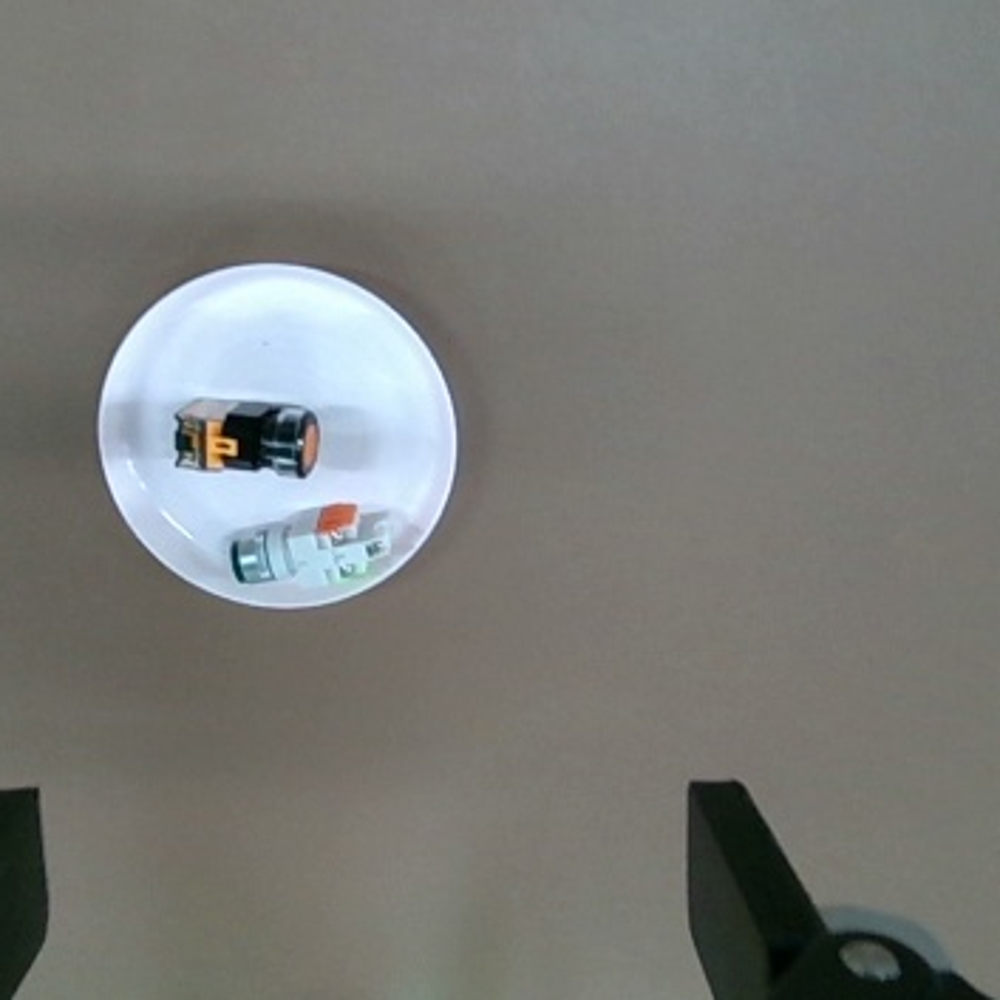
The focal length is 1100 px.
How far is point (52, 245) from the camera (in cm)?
55.8
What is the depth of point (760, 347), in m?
0.56
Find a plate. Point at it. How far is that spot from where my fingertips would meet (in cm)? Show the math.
Where the fingertips would meet: at (365, 806), depth: about 16.4 cm
Plate: at (250, 332), depth: about 56.3 cm
Forward = object depth - fingertip depth = 56.3 - 16.4 = 39.9 cm
Right of the fingertips: about -8.5 cm
Down from the fingertips: about -9.8 cm
Total distance = sqrt(forward^2 + right^2 + down^2) = sqrt(39.9^2 + (-8.5)^2 + (-9.8)^2) = 42.0 cm
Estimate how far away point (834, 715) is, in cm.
61.3
